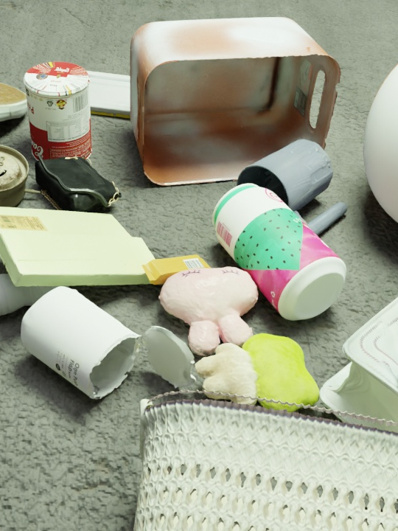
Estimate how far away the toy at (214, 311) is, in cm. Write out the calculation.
Edge pixels: (158, 300), (257, 300)
True size ≈ 10.7 cm
Size in the image = 257 - 158 = 99 px
Focal length ≈ 680 px
Distance from the camera = focal length · true size / size in the image = 680 · 10.7 / 99 = 73.5 cm
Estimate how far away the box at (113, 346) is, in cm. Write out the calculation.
Edge pixels: (24, 313), (193, 387)
True size ≈ 18.0 cm
Size in the image = √((193 - 24)² + (387 - 313)²) = 184 px
Distance from the camera = focal length · true size / size in the image = 680 · 18.0 / 184 = 66.5 cm
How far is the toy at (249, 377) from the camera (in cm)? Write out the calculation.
Edge pixels: (195, 366), (318, 386)
True size ≈ 12.3 cm
Size in the image = √((318 - 195)² + (386 - 366)²) = 125 px
Distance from the camera = focal length · true size / size in the image = 680 · 12.3 / 125 = 66.9 cm
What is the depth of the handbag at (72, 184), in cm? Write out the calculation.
Edge pixels: (37, 184), (114, 184)
True size ≈ 10.0 cm
Size in the image = 114 - 37 = 77 px
Distance from the camera = focal length · true size / size in the image = 680 · 10.0 / 77 = 88.3 cm
